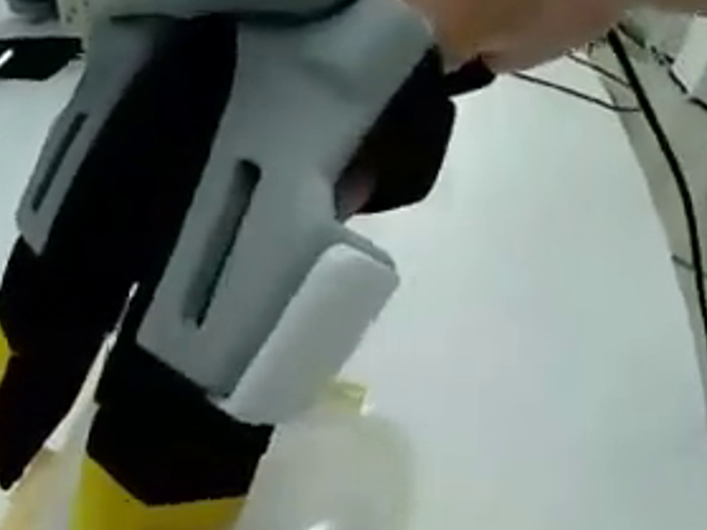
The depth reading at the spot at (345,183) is 8.0 centimetres.
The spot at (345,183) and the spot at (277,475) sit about 17.8 centimetres from each other.
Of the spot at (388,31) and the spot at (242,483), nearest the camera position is the spot at (388,31).
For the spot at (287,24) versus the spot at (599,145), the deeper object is the spot at (599,145).
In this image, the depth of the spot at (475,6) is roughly 8.5 centimetres.
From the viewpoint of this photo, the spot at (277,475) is 22.1 centimetres away.
